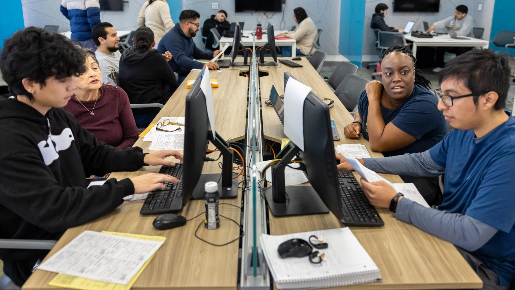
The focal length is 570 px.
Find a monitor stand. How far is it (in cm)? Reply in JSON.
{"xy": [293, 193], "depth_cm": 161.0}
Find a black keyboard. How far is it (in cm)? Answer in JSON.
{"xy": [356, 203], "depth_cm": 153.2}
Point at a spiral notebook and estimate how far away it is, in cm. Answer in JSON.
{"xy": [327, 272], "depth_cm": 124.0}
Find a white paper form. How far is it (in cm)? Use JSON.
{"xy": [102, 257], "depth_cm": 131.2}
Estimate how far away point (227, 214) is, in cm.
150.5
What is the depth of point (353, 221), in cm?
144.2
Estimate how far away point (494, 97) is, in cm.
140.0
